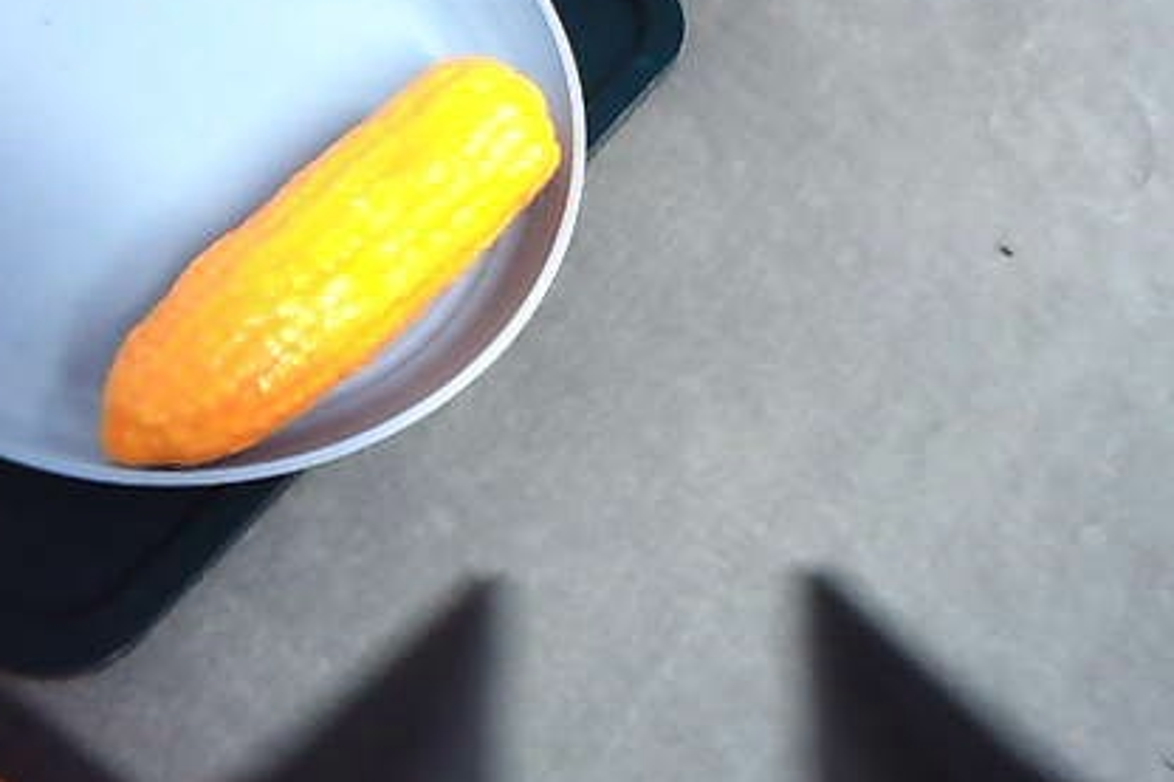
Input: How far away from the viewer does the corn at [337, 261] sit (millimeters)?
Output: 303 mm
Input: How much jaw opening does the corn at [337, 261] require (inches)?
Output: 1.8 in
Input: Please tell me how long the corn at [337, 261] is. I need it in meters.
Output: 0.137 m
